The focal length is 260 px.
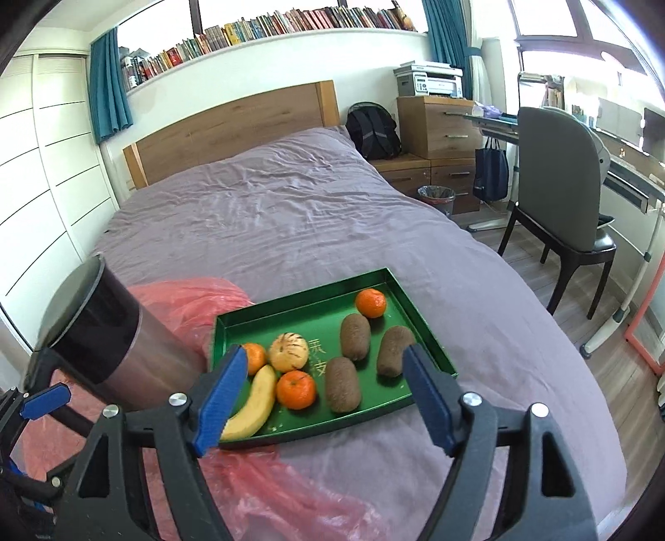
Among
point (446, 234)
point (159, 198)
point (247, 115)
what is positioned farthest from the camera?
point (247, 115)

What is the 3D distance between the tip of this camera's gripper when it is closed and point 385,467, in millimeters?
181

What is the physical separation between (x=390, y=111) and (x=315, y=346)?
1.820 metres

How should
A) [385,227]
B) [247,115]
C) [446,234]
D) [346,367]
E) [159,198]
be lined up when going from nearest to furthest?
[346,367] → [446,234] → [385,227] → [159,198] → [247,115]

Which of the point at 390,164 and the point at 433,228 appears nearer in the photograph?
the point at 433,228

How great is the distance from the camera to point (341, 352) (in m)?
0.341

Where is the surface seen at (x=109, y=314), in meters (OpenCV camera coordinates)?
(-0.212, 0.035, 0.185)

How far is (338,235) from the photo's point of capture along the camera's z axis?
1.959 ft

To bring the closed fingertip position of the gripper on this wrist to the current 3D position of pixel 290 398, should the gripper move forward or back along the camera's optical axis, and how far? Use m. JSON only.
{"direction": "forward", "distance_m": 0.141}

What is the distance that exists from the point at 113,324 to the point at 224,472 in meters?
0.201

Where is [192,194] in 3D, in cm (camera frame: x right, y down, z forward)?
(-68.7, -44.1, 115.6)

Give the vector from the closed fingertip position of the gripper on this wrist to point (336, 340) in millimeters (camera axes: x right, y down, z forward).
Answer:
(16, 51, 229)

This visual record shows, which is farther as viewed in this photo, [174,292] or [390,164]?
[390,164]

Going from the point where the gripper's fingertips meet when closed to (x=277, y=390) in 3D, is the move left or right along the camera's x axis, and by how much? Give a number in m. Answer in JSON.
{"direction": "left", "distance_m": 0.057}

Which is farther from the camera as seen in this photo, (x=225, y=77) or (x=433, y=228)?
(x=225, y=77)

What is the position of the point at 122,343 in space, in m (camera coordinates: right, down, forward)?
(-0.207, 0.066, 0.196)

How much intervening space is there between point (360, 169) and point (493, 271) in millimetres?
882

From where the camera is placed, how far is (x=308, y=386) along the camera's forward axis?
0.278m

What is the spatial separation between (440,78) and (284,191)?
1369 mm

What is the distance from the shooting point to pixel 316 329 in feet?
1.250

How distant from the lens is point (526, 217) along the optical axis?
753mm

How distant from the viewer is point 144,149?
1317 mm

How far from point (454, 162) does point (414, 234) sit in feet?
4.191

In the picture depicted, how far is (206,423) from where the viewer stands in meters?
0.066

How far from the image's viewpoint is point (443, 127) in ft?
4.168

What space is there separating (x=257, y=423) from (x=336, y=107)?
5.741 ft

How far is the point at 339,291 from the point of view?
0.423m
